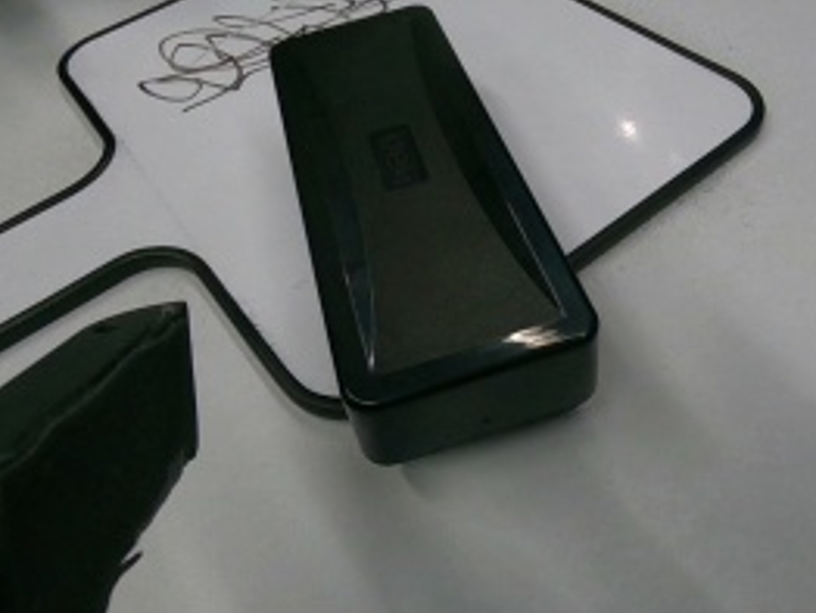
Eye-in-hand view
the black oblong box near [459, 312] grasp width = 4.7 cm
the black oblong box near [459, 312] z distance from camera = 12.7 cm
